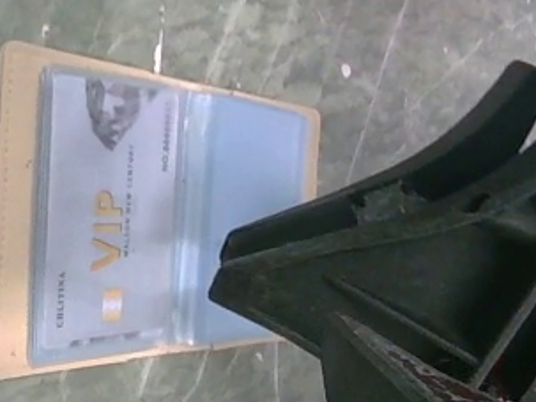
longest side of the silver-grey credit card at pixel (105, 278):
93 millimetres
